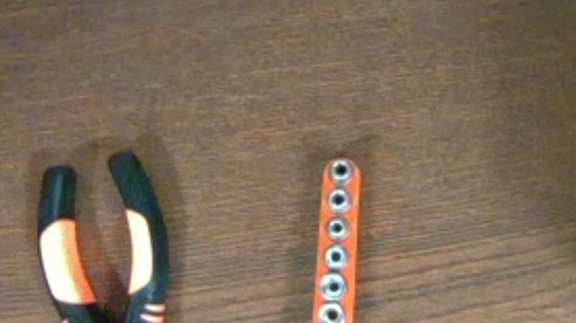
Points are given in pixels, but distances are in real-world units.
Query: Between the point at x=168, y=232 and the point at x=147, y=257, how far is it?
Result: 22 mm
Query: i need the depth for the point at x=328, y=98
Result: 322 mm
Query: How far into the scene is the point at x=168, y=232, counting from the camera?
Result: 324 mm
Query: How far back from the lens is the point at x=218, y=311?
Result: 315 mm
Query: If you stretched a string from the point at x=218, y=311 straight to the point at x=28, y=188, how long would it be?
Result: 107 mm
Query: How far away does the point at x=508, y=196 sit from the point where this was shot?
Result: 300 mm
